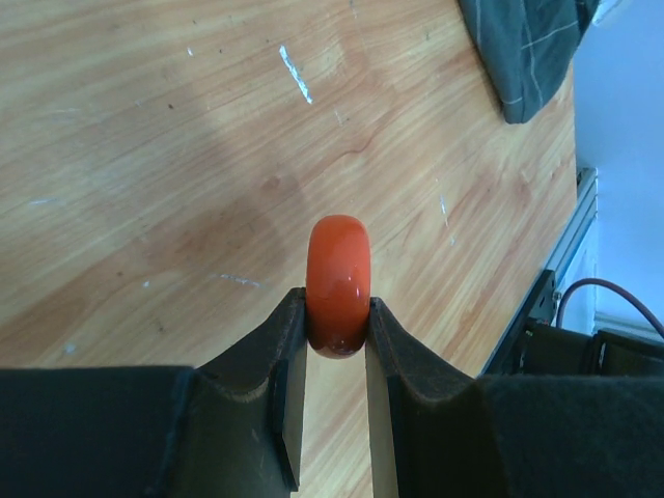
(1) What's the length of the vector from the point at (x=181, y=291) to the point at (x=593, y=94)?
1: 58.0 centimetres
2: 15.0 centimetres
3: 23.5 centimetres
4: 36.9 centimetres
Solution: 1: 58.0 centimetres
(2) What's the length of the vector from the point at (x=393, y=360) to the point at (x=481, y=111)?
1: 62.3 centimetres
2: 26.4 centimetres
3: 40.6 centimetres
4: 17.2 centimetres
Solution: 2: 26.4 centimetres
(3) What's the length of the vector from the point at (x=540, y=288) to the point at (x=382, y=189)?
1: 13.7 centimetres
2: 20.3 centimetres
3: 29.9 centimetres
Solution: 3: 29.9 centimetres
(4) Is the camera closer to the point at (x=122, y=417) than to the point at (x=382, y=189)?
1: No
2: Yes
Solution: 2: Yes
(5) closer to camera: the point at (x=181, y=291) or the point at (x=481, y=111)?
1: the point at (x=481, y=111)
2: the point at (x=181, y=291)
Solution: 2: the point at (x=181, y=291)
